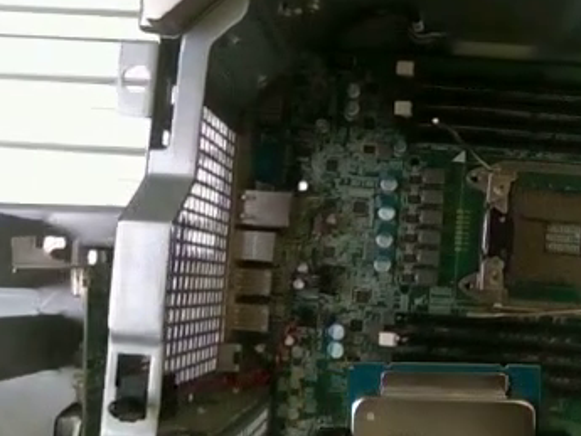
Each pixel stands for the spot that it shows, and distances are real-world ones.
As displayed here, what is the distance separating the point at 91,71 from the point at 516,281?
10.46 inches

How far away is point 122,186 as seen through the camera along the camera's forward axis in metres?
0.392

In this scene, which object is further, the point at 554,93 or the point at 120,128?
the point at 120,128

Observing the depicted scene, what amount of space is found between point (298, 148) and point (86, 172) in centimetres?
12.6

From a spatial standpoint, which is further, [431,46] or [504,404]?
[431,46]

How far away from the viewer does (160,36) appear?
23.0 centimetres

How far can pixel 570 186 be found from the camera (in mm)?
331

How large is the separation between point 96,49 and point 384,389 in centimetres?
31.9

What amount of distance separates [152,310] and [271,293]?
5.80 inches

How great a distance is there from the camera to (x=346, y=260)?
0.347 m

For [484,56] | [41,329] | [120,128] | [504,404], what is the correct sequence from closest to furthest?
[504,404]
[484,56]
[41,329]
[120,128]

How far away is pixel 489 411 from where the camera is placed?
13.6cm

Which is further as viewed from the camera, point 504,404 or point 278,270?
point 278,270

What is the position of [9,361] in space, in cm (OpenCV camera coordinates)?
(-13.5, 7.0, 33.7)

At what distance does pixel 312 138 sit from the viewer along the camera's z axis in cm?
35.7

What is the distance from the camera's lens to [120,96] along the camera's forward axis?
0.230 meters

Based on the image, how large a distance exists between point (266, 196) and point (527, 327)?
14.8 cm

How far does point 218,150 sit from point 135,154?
0.112m

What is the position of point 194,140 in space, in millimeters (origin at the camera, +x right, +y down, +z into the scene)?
(-30, -25, 224)

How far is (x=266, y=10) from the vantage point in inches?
10.05

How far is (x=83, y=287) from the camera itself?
0.994 feet

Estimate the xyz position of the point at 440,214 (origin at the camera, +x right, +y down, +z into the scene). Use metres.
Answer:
(0.077, -0.002, 0.335)

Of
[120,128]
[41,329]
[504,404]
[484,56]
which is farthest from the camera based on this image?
[120,128]
